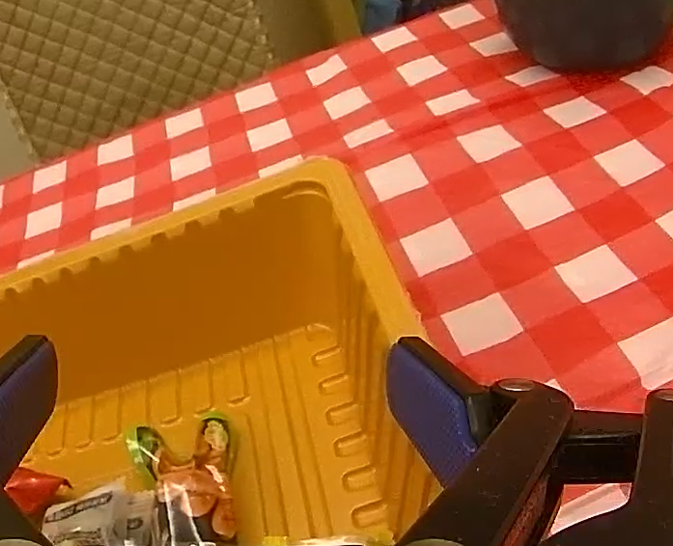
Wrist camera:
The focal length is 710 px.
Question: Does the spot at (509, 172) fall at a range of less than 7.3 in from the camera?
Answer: no

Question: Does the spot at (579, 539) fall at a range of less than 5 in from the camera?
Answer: yes

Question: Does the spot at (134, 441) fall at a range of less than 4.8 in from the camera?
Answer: no

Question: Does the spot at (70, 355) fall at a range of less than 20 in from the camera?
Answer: yes

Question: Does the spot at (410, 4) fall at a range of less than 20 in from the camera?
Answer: no

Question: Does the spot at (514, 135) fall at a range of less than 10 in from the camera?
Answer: no

